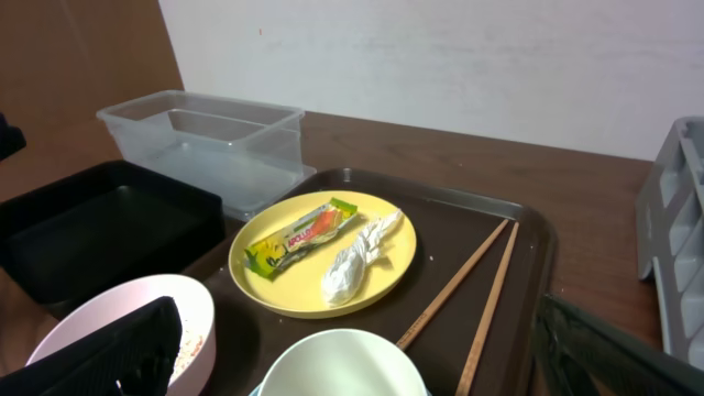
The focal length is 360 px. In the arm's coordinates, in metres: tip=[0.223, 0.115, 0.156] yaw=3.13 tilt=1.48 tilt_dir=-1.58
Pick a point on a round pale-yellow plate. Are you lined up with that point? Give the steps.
Round pale-yellow plate: pixel (289, 295)
Spot straight below the gripper: below the image
Gap right in the image ≈ -0.070 m
Gap up in the image ≈ 0.170 m
Image right, in the arm's axes = (cos(yaw), sin(yaw)) = (cos(3.13), sin(3.13)) = (-1.000, 0.012)
Image up, in the arm's axes = (-sin(yaw), cos(yaw)) = (-0.012, -1.000)
Move = gap right · image right + gap up · image up = -0.070 · (-1.000, 0.012) + 0.170 · (-0.012, -1.000) = (0.068, -0.171) m
New position = tip + move = (0.223, 0.115) + (0.068, -0.171) = (0.291, -0.056) m
Distance to move = √(0.068² + (-0.171)²) = 0.184 m
Lined up (within 0.02 m)? 0.184 ≥ 0.02, so no
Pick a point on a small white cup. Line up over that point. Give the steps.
Small white cup: pixel (343, 362)
Spot straight below the gripper: below the image
Gap right in the image ≈ -0.015 m
Gap up in the image ≈ 0.073 m
Image right, in the arm's axes = (cos(yaw), sin(yaw)) = (cos(3.13), sin(3.13)) = (-1.000, 0.012)
Image up, in the arm's axes = (-sin(yaw), cos(yaw)) = (-0.012, -1.000)
Move = gap right · image right + gap up · image up = -0.015 · (-1.000, 0.012) + 0.073 · (-0.012, -1.000) = (0.014, -0.073) m
New position = tip + move = (0.223, 0.115) + (0.014, -0.073) = (0.237, 0.042) m
Distance to move = √(0.014² + (-0.073)²) = 0.074 m
Lined up already (within 0.02 m)? 0.074 ≥ 0.02, so no
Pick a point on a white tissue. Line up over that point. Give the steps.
White tissue: pixel (343, 276)
Spot straight below the gripper: below the image
Gap right in the image ≈ -0.018 m
Gap up in the image ≈ 0.163 m
Image right, in the arm's axes = (cos(yaw), sin(yaw)) = (cos(3.13), sin(3.13)) = (-1.000, 0.012)
Image up, in the arm's axes = (-sin(yaw), cos(yaw)) = (-0.012, -1.000)
Move = gap right · image right + gap up · image up = -0.018 · (-1.000, 0.012) + 0.163 · (-0.012, -1.000) = (0.016, -0.163) m
New position = tip + move = (0.223, 0.115) + (0.016, -0.163) = (0.239, -0.048) m
Distance to move = √(0.016² + (-0.163)²) = 0.164 m
Lined up already (within 0.02 m)? 0.164 ≥ 0.02, so no
